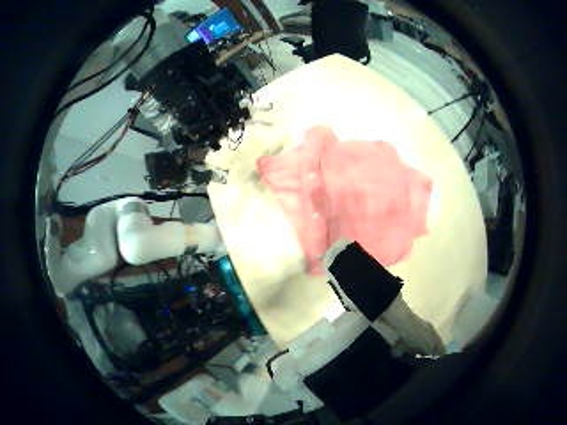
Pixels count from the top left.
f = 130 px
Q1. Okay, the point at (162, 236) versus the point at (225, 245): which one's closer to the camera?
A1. the point at (162, 236)

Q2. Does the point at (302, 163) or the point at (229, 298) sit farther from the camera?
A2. the point at (229, 298)

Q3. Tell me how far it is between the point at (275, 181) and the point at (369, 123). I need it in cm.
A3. 29.7cm

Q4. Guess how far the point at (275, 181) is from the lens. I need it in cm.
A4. 29.0cm

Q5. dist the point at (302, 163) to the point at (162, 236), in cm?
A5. 35.5cm

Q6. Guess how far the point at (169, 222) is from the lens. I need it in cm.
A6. 28.6cm

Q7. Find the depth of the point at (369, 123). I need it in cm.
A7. 26.8cm

